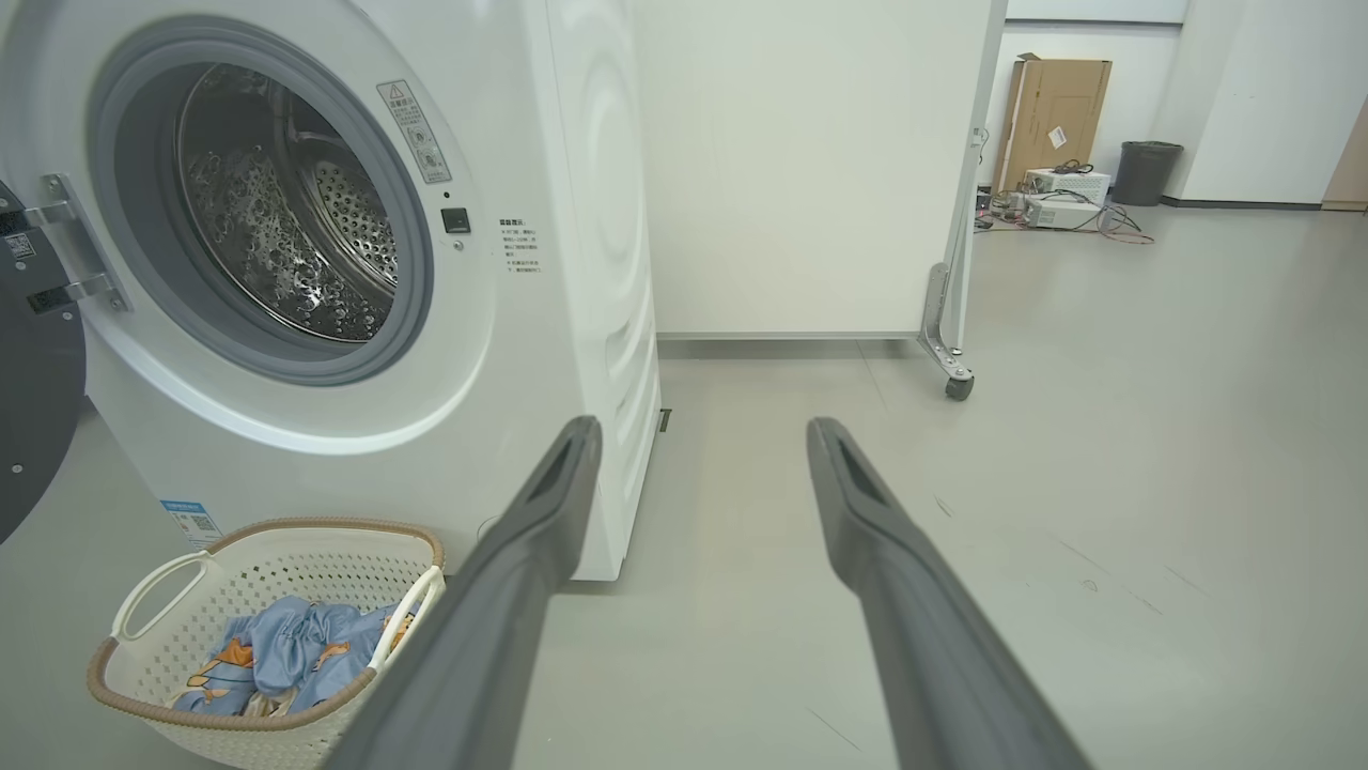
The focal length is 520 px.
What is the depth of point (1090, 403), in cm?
98.1
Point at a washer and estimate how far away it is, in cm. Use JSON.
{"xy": [382, 124], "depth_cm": 40.8}
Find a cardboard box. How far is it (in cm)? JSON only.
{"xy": [1056, 92], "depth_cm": 237.0}
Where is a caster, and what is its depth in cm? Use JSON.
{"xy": [957, 388], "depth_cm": 101.0}
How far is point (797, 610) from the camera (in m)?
0.63
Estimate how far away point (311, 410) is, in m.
0.56
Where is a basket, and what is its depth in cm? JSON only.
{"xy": [358, 563], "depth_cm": 60.7}
